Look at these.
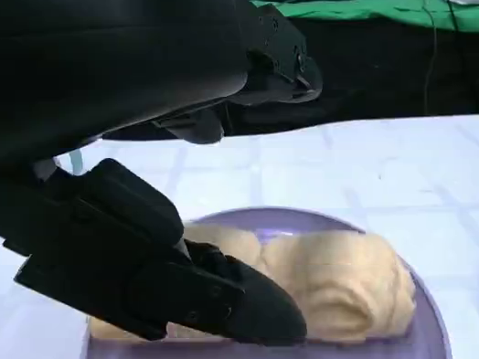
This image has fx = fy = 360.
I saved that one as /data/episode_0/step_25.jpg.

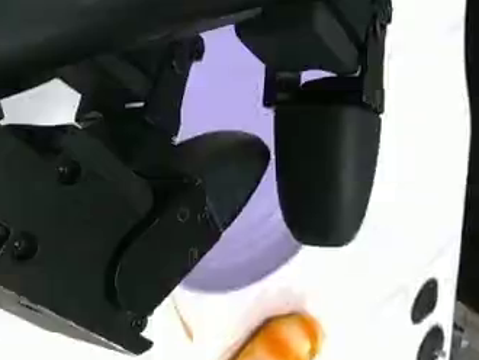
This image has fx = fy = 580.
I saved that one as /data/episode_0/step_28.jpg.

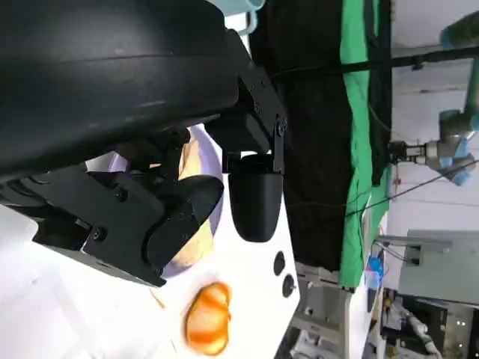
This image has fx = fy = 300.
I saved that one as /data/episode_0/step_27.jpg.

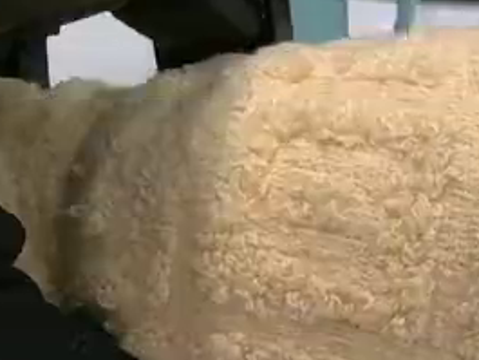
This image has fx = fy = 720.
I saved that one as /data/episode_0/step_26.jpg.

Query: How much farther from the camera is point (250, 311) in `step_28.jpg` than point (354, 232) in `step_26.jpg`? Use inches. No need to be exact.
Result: 13
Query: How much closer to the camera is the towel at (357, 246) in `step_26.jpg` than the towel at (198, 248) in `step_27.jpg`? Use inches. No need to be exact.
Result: 10
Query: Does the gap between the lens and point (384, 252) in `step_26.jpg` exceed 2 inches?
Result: yes
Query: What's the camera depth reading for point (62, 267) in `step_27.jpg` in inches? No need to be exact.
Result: 11
